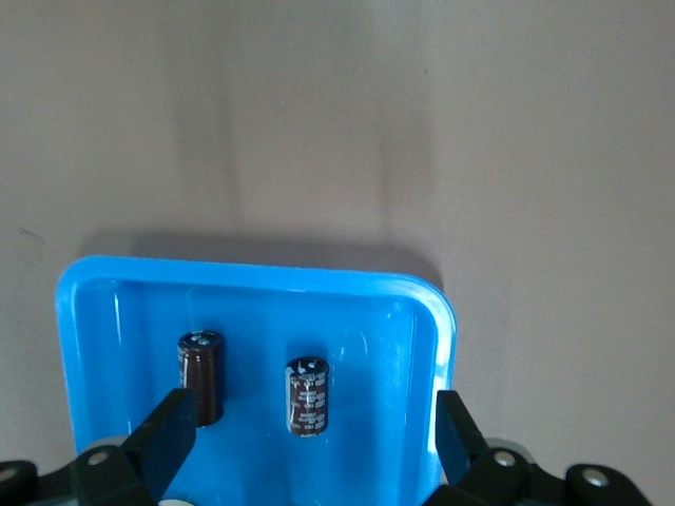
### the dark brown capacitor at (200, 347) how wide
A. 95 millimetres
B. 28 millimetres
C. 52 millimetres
B.

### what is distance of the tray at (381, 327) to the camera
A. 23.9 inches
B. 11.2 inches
B.

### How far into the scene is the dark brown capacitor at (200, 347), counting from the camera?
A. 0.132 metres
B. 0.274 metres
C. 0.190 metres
B.

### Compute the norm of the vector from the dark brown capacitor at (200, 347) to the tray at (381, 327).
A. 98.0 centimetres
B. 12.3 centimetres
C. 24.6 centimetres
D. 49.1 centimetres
B.

